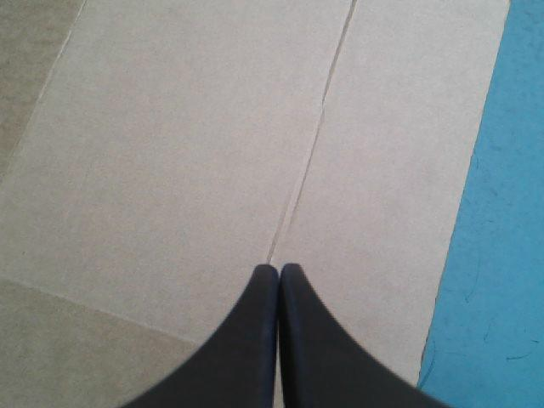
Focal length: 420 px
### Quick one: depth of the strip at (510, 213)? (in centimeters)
26 centimeters

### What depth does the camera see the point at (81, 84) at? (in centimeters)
30 centimeters

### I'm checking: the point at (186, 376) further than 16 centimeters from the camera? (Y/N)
N

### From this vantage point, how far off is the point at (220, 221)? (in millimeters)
271 millimeters

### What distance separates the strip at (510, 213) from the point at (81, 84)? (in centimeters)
30 centimeters

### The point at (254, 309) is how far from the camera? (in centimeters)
9 centimeters

